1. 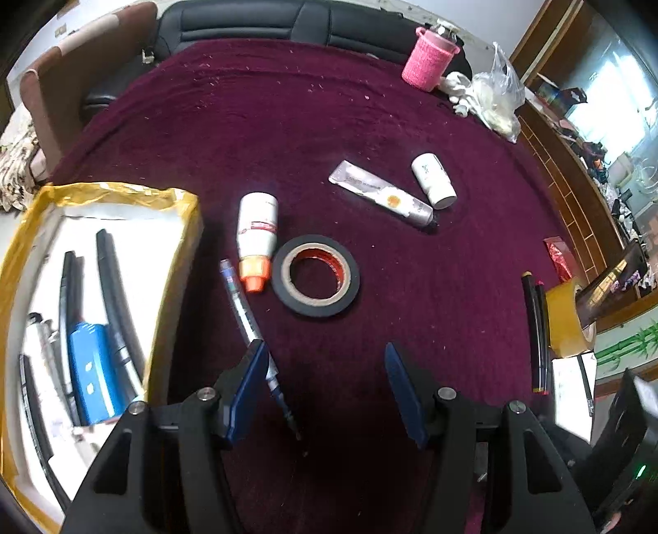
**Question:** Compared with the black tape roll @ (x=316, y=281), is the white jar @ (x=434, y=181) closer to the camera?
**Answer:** No

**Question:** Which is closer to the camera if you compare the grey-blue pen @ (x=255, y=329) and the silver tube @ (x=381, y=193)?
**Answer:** The grey-blue pen

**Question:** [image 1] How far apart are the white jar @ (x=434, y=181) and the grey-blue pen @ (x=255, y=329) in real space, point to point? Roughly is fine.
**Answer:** 9 in

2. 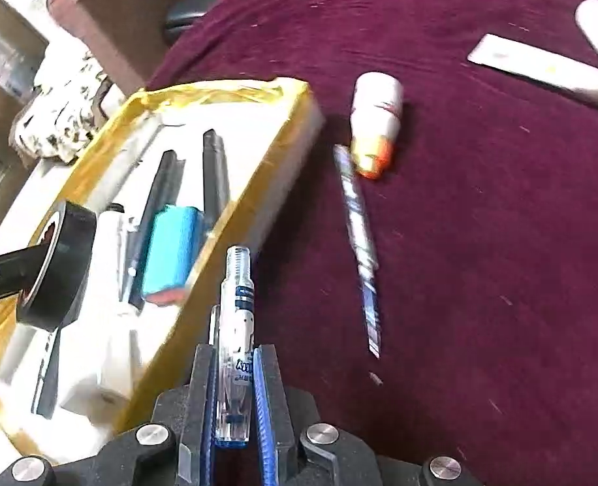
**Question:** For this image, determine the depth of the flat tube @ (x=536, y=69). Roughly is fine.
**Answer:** 8 in

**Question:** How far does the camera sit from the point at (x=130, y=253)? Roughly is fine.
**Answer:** 11 in

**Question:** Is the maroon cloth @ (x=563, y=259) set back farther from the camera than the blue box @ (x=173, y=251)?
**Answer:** No

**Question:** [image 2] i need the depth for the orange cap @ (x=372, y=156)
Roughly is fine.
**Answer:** 9 in

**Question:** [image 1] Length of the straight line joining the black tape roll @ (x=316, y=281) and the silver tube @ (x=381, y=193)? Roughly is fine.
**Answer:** 4 in

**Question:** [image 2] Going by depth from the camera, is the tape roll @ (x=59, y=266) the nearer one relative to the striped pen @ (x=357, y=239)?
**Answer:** Yes

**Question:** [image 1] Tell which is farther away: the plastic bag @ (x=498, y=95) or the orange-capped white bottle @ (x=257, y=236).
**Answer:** The plastic bag

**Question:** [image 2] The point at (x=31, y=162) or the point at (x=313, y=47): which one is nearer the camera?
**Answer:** The point at (x=313, y=47)

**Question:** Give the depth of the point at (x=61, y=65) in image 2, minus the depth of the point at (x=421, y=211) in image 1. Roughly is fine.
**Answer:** 69 in

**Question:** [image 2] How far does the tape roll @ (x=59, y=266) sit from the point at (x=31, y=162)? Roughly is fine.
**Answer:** 111 in

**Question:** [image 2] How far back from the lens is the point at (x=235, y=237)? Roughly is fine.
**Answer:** 8 in

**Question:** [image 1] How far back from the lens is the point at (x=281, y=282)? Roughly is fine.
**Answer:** 6 in

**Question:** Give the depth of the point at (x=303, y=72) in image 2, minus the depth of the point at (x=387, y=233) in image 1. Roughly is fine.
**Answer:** 4 in

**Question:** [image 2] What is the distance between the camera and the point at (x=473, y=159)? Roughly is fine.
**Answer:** 8 in

